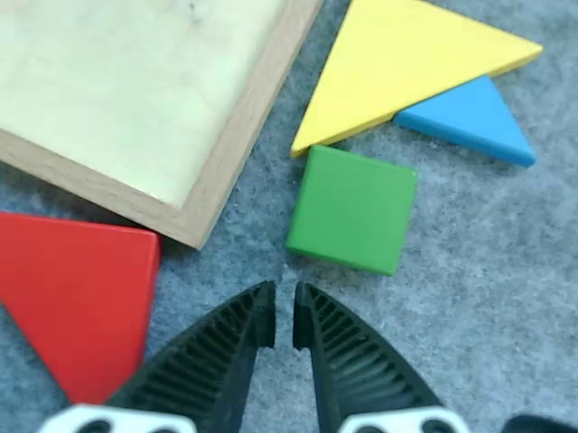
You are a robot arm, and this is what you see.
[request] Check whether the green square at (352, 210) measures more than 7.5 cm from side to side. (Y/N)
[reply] N.
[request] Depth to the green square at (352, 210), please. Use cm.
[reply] The camera is 12.5 cm from the green square at (352, 210).
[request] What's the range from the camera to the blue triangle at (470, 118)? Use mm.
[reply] Estimated at 133 mm.
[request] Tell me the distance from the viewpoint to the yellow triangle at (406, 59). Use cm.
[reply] About 13.5 cm.
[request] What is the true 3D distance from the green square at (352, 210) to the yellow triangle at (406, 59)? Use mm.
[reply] 54 mm or so.
